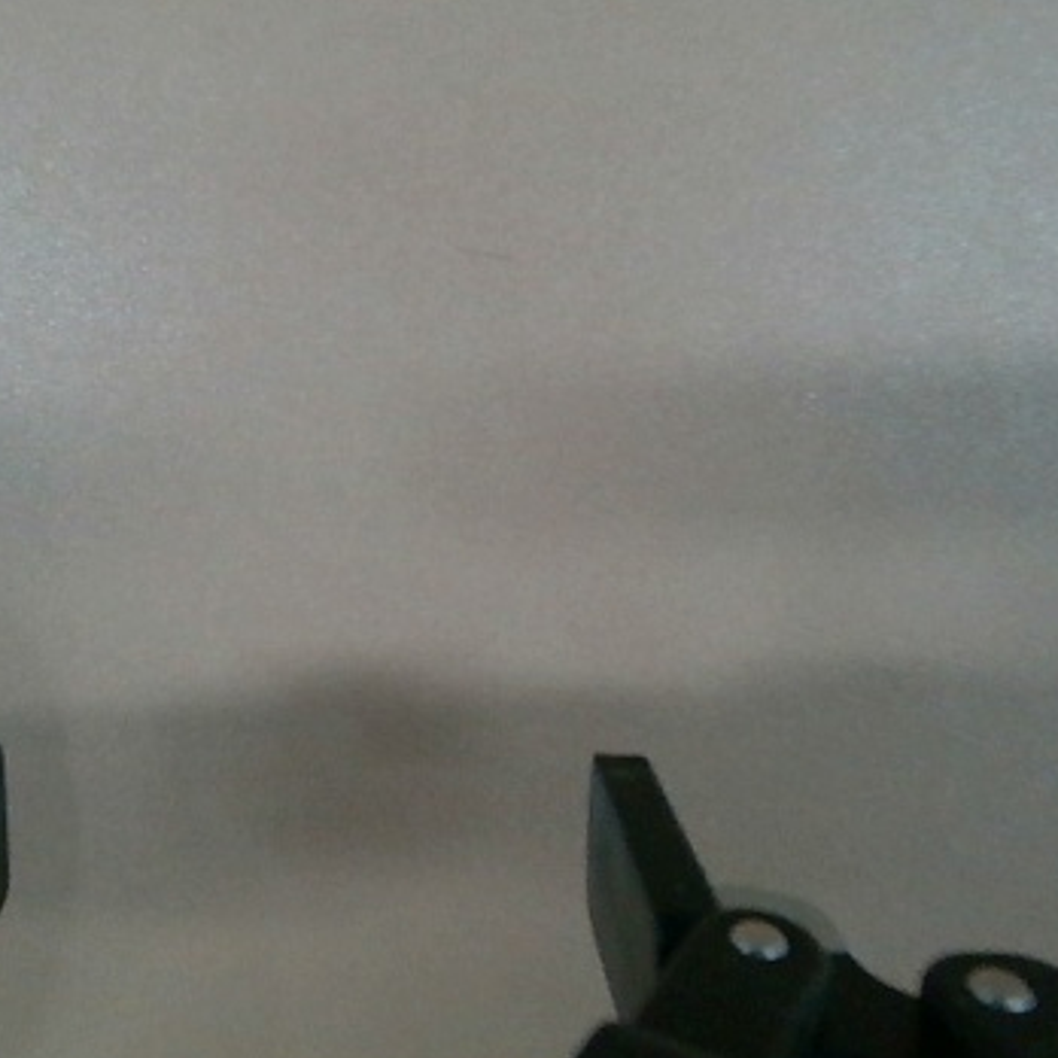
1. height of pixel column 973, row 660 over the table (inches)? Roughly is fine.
Its height is 0 inches.
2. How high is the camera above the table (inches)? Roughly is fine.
It's 9 inches up.
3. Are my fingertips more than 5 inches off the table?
No.
